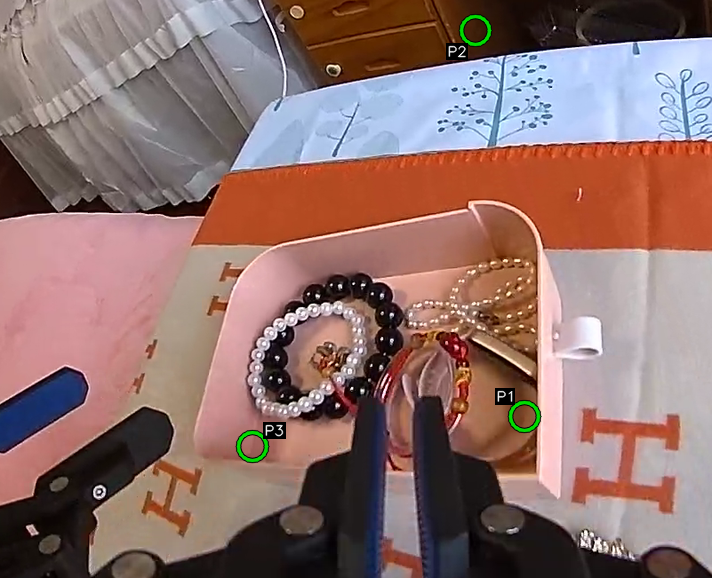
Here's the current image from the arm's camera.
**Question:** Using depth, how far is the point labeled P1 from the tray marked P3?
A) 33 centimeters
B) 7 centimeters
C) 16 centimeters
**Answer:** C

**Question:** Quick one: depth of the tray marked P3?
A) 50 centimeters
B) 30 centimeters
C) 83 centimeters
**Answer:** B

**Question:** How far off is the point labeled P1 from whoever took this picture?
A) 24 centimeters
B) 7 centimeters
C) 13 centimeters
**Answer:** A

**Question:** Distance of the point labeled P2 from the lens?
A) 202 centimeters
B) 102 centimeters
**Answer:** B

